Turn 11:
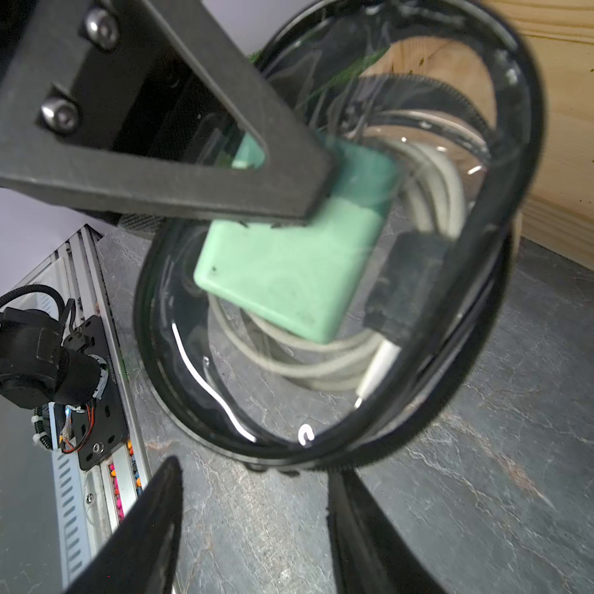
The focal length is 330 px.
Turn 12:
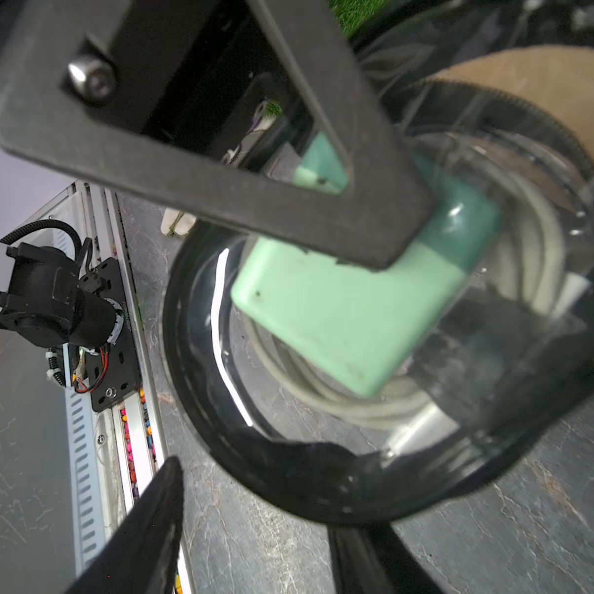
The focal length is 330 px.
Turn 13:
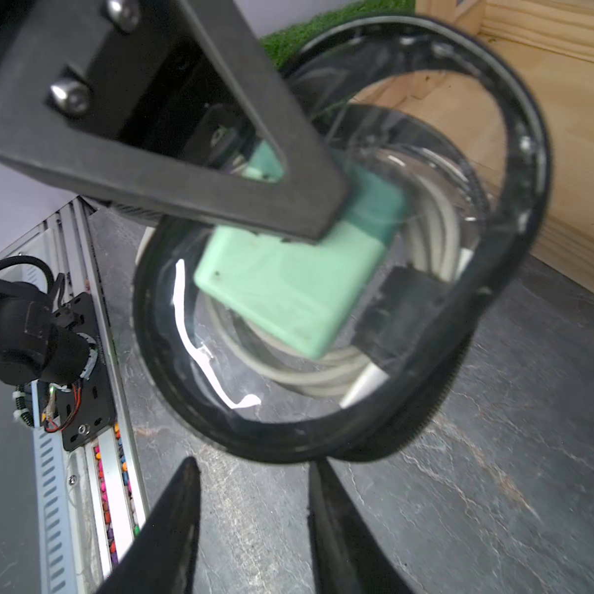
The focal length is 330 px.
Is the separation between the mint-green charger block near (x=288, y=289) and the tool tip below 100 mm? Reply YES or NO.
YES
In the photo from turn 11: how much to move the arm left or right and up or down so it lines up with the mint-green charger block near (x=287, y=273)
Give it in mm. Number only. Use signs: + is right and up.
[8, 54]
